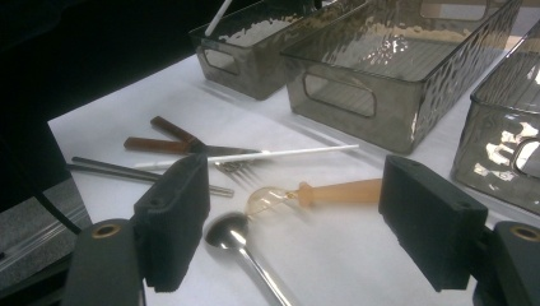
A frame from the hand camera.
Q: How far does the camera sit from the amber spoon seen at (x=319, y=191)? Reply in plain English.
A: Around 22.7 cm.
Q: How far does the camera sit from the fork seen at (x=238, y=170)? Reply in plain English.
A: Around 28.5 cm.
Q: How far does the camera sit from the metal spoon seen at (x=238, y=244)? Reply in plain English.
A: Around 21.1 cm.
